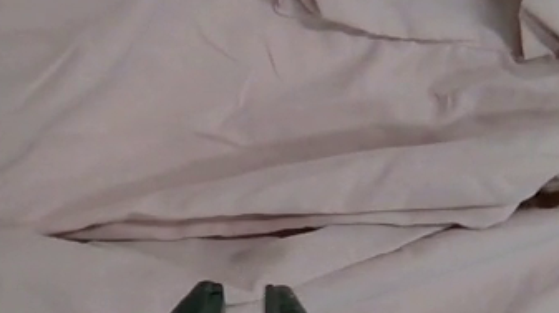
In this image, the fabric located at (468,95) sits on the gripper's right.
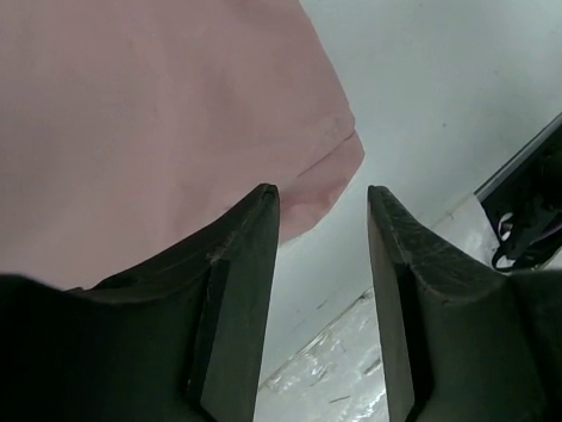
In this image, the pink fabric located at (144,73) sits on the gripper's left.
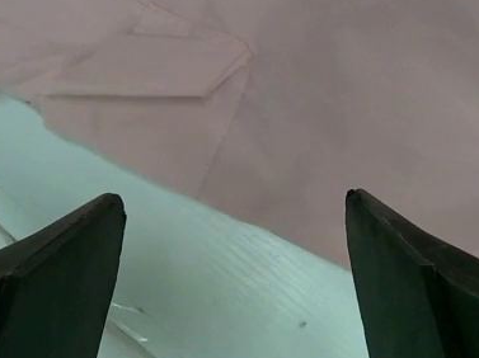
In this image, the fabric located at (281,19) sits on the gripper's right.
